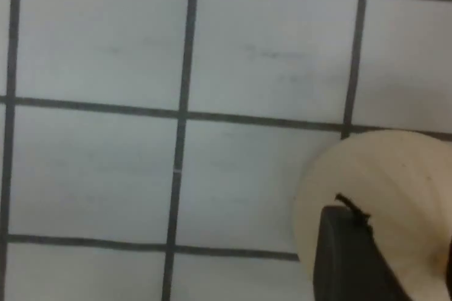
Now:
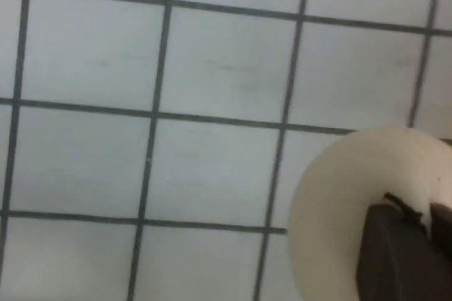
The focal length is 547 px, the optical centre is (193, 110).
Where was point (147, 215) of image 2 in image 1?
[177, 241]
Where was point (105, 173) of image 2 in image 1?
[121, 188]
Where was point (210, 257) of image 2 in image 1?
[251, 288]
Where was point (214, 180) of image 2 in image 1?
[256, 194]
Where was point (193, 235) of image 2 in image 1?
[230, 261]
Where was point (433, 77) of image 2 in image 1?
out of view
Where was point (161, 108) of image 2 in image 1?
[191, 107]
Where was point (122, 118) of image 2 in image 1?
[141, 120]
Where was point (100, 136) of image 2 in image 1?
[114, 142]
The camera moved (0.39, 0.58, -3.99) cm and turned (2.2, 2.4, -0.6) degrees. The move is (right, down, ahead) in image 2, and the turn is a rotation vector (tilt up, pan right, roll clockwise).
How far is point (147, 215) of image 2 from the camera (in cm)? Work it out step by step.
In image 1: (177, 241)
Lens distortion: small
Corrected for the turn = (177, 241) rotated by (-2.2, -2.4, 0.6) degrees = (152, 263)
Shift in y = 263 - 215 = 48 px
Pixels from centre = 263 - 110 = 153 px
Depth = (focal length * move down - pixels from centre * move ahead) / shift = (547 * 0.58 - 153 * (-3.99)) / 48 = (317.26 - (-610.47)) / 48 = 927.73 / 48 = 19.3 cm
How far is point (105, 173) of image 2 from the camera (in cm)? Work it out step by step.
In image 1: (121, 188)
Lens distortion: small
Corrected for the turn = (121, 188) rotated by (-2.2, -2.4, 0.6) degrees = (96, 209)
Shift in y = 209 - 173 = 36 px
Pixels from centre = 209 - 110 = 99 px
Depth = (focal length * move down - pixels from centre * move ahead) / shift = (547 * 0.58 - 99 * (-3.99)) / 36 = (317.26 - (-395.01)) / 36 = 712.27 / 36 = 19.8 cm
